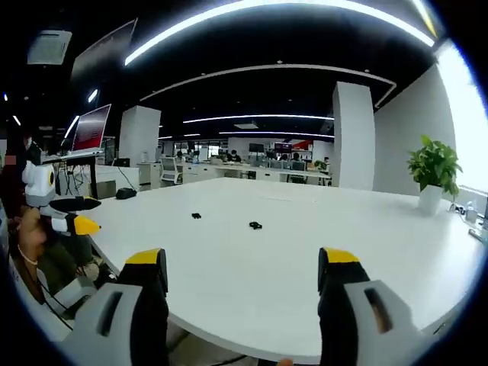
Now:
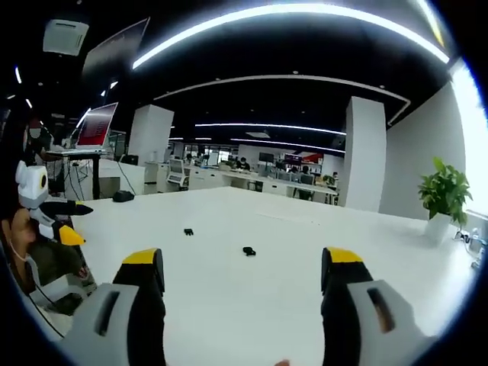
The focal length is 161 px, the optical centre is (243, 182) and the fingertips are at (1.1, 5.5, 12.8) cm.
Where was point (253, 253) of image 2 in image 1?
[259, 226]
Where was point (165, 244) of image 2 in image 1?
[173, 232]
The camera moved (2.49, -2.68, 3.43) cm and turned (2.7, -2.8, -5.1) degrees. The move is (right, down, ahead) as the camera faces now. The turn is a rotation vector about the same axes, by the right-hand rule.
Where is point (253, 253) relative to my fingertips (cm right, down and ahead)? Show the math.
Match in image 1: (259, 226)
Lens distortion: too large to triangulate
Depth by eye ≈ 31.5 cm
Right of the camera ≈ 2.0 cm
Down from the camera ≈ 14.9 cm
From the fingertips = (right, down, depth) − fingertips = (2.0, 14.9, 31.5) − (1.1, 5.5, 12.8) = (0.9, 9.4, 18.7) cm
Between the fingers? no
